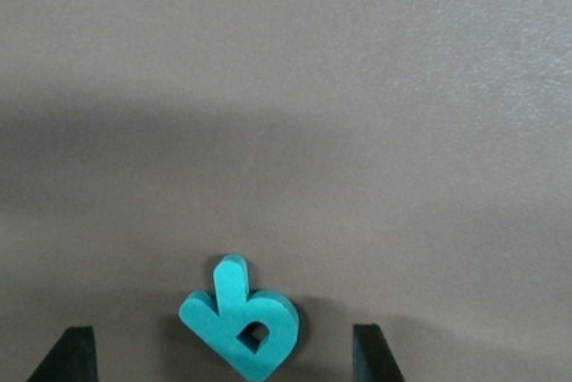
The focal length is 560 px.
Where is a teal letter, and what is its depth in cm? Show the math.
Pixel: (241, 317)
Opposite edges: (213, 291), (289, 358)
Span in pixels = √((289 − 213)² + (358 − 291)²) = 101 px
Physical span ≈ 3.0 cm
Depth = focal length × physical span ÷ span in pixels = 560 × 3.0 ÷ 101 = 16.6 cm
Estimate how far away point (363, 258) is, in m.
0.171
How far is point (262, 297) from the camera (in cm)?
16.9
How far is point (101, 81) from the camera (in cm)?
17.5
